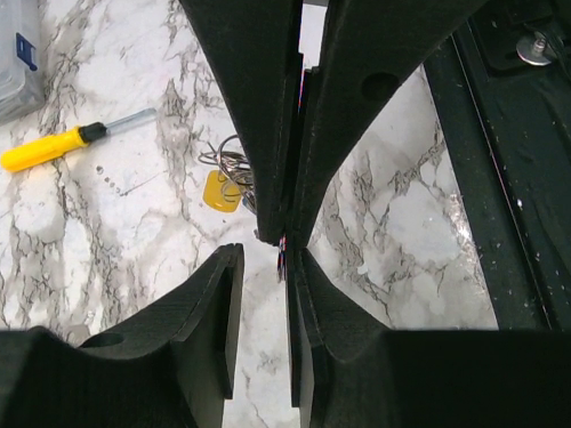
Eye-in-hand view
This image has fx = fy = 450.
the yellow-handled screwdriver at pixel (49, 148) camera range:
14.8 inches
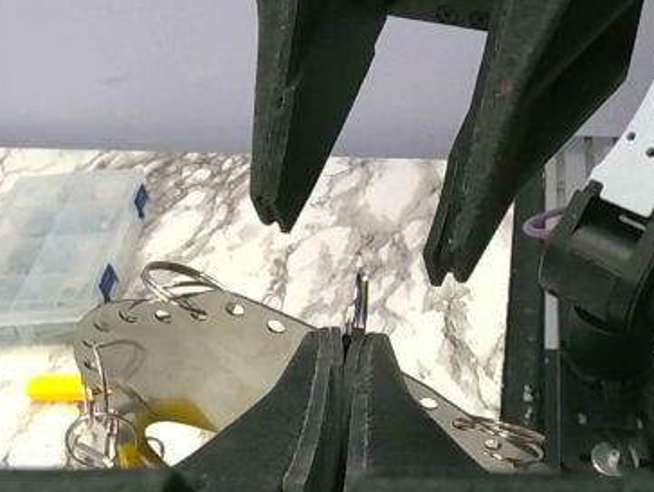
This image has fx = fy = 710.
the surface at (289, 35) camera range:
6.0 inches
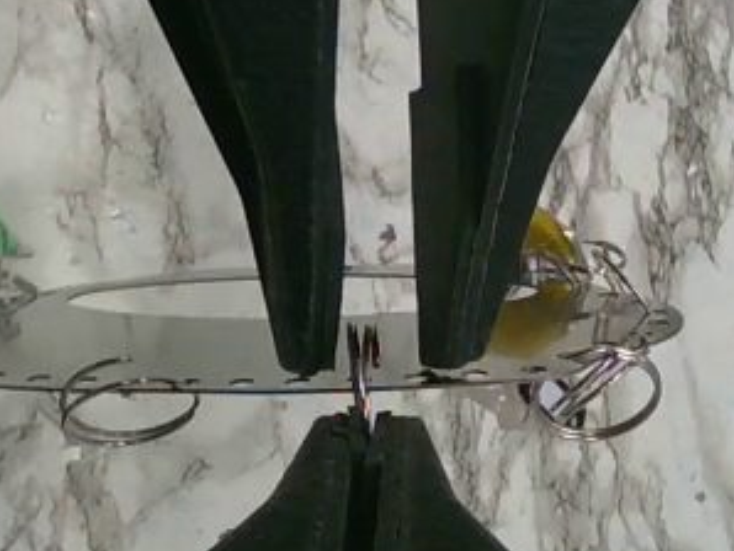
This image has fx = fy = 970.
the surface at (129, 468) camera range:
15.6 inches
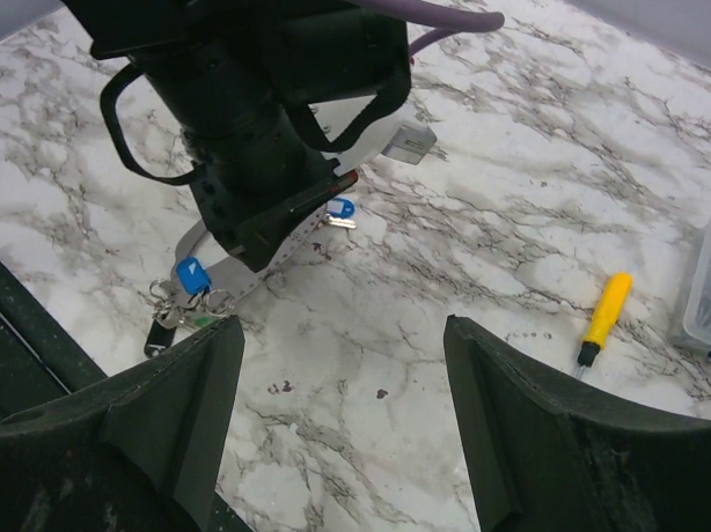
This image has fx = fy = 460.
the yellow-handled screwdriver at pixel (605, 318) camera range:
15.2 inches
